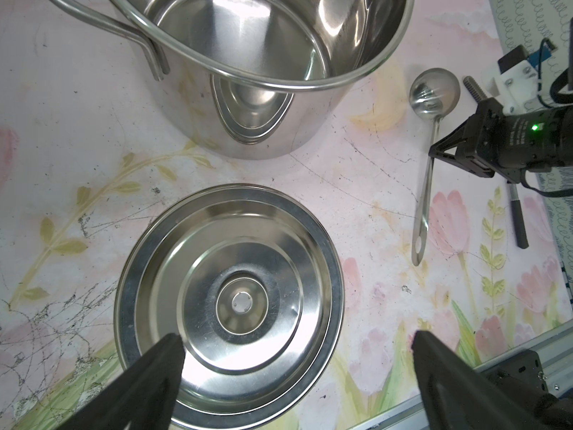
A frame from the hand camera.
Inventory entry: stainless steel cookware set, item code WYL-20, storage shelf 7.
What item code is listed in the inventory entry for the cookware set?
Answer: The item code listed is WYL-20.
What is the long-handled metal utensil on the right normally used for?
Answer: Scooping and serving soup
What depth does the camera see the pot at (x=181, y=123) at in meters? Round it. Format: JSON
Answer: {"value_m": 0.27}
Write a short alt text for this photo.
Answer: Robot workspace with shiny metal kitchenware on floral cloth
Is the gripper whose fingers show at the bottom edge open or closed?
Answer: Open
